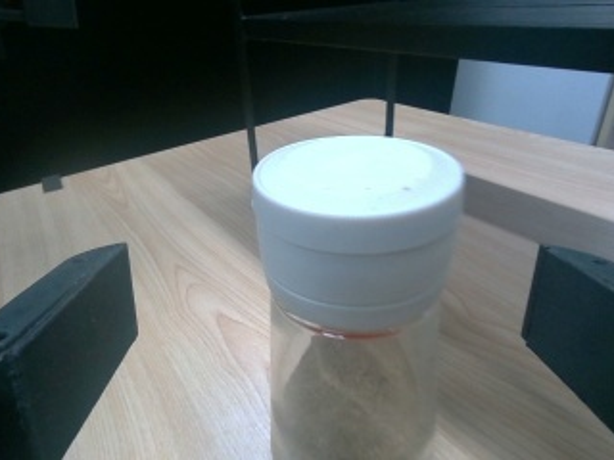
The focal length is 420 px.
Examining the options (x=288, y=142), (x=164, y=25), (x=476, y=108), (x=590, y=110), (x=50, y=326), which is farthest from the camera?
(x=476, y=108)

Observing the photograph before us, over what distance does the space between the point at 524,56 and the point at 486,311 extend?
0.156m

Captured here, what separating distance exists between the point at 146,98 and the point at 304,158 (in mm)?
1300

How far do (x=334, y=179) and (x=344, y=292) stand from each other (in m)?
0.032

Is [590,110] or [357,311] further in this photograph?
[590,110]

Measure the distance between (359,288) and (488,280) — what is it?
0.220m

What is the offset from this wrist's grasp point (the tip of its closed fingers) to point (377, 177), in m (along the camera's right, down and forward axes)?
(0.015, -0.021, 0.003)

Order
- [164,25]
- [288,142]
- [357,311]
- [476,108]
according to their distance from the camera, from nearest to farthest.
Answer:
[357,311] → [288,142] → [164,25] → [476,108]

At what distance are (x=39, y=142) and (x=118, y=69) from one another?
1.024 feet

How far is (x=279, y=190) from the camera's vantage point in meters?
0.112

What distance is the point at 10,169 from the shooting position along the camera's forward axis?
1.174m

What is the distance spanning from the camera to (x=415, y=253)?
10.7 cm

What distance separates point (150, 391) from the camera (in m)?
0.229

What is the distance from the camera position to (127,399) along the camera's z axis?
8.84 inches

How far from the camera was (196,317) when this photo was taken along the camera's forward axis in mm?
283

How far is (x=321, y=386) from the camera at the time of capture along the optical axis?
131 millimetres

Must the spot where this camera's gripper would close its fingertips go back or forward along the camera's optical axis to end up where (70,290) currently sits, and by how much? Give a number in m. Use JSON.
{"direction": "back", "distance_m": 0.040}

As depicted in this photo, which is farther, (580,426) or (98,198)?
(98,198)

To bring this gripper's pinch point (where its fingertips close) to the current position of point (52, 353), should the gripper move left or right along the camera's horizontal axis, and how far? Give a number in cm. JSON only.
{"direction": "left", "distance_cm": 4.7}

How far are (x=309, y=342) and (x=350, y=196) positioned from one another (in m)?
0.045

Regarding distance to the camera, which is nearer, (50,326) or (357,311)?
(50,326)

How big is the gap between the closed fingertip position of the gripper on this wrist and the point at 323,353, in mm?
32

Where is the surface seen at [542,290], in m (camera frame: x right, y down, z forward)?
(0.051, 0.013, 0.092)

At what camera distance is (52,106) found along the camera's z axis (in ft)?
3.784

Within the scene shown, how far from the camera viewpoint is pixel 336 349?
0.123 meters

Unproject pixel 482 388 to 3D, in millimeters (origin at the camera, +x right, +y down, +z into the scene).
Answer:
(91, 82, 219)

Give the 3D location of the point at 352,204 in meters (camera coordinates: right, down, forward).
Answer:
(0.011, -0.006, 0.103)
